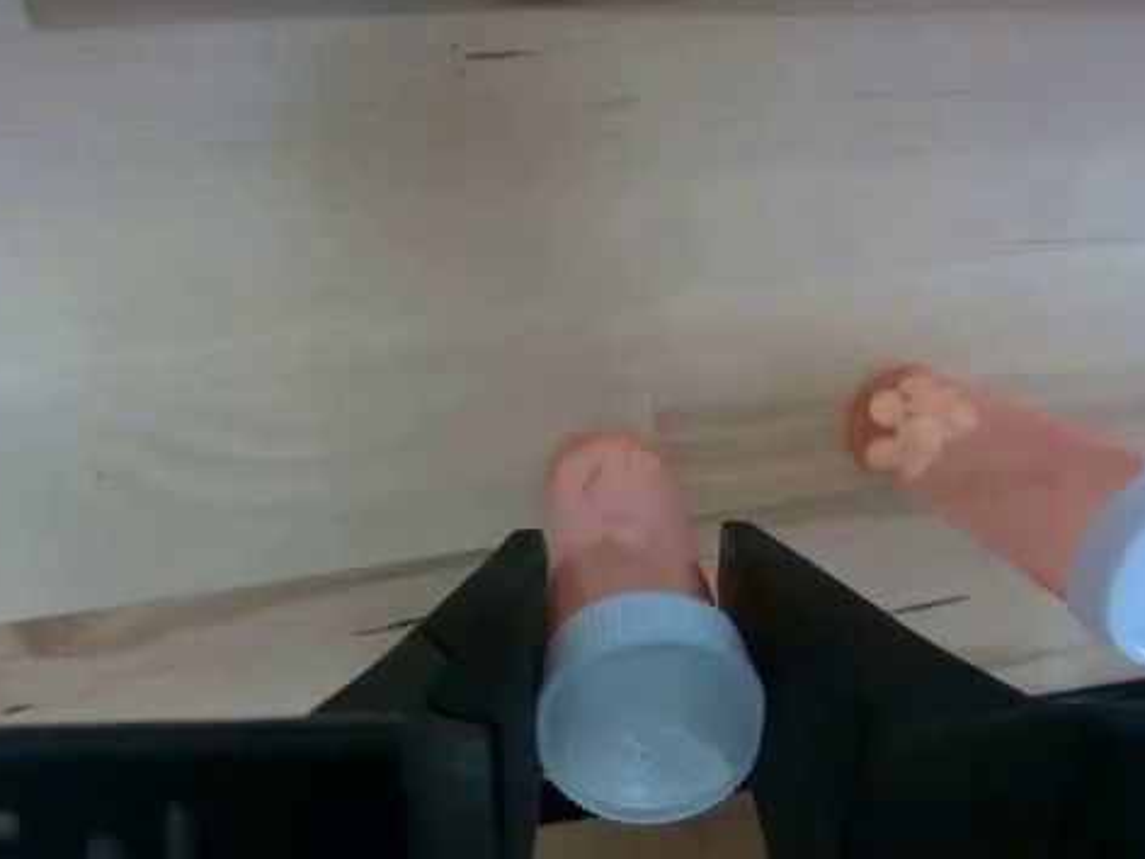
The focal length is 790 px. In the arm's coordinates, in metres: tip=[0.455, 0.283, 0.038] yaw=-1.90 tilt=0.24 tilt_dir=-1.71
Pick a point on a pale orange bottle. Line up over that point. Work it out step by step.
Pale orange bottle: pixel (634, 639)
Where the gripper would land: (623, 567)
Error right in the image ≈ -0.008 m
Error up in the image ≈ 0.008 m (measured in the arm's xy plane; from this camera angle, the point appears below the landing spot)
Image right, in the arm's axes = (cos(yaw), sin(yaw)) = (cos(-1.90), sin(-1.90)) = (-0.323, -0.946)
Image up, in the arm's axes = (-sin(yaw), cos(yaw)) = (0.946, -0.323)
Move = error right · image right + error up · image up = -0.008 · (-0.323, -0.946) + 0.008 · (0.946, -0.323) = (0.010, 0.005) m
Goal = tip + move = (0.455, 0.283) + (0.010, 0.005) = (0.465, 0.288) m
Distance to move = √(0.010² + 0.005²) = 0.011 m
Lined up before the move (within 0.02 m)? 0.011 < 0.02, so yes
